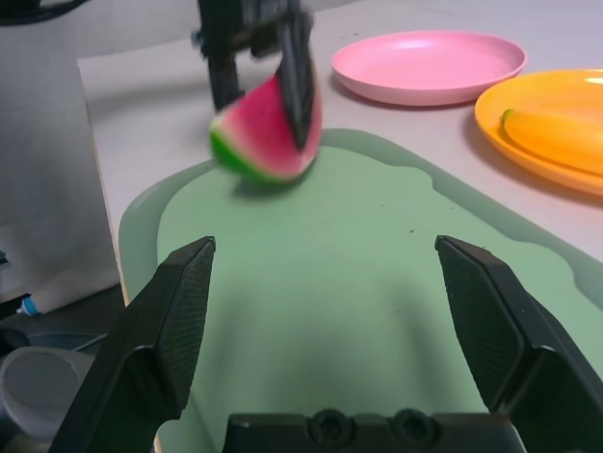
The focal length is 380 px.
Estimate the camera's range to the surface at 373,391. Answer in centimeters. Just the number.
16
Estimate the camera's range to the surface at 399,307. Answer in centimeters. Just the number.
19
Estimate the camera's range to the surface at 306,230. Answer in centimeters. Just the number.
24
Estimate the camera's range to the surface at 554,77. Answer in centimeters. Just the number.
35
